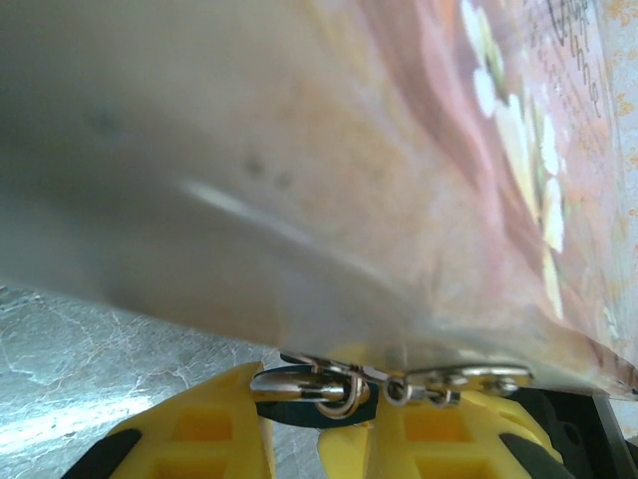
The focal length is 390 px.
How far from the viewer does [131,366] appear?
145mm

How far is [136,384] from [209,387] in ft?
0.284

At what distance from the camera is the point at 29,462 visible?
4.96 inches

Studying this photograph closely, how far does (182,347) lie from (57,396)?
0.045 meters

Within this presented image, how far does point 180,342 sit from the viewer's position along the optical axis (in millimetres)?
158

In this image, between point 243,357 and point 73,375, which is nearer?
point 73,375

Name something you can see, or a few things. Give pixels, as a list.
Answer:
- tin (400,151)
- padlock (304,411)
- small chain (454,379)
- metal shackle (298,384)

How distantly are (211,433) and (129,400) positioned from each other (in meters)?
0.095

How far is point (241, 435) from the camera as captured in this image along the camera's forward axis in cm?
6.2

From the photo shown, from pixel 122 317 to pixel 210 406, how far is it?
8.4 cm

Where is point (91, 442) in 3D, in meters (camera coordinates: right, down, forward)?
(-0.080, 0.072, 0.139)

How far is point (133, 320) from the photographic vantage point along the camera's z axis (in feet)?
0.469

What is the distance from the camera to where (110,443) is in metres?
0.060

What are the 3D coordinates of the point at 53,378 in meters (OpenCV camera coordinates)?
(-0.085, 0.045, 0.127)

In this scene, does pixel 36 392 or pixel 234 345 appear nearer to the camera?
pixel 36 392

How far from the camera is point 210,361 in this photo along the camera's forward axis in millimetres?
170

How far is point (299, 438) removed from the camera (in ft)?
0.728

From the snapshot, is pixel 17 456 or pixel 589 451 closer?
pixel 589 451
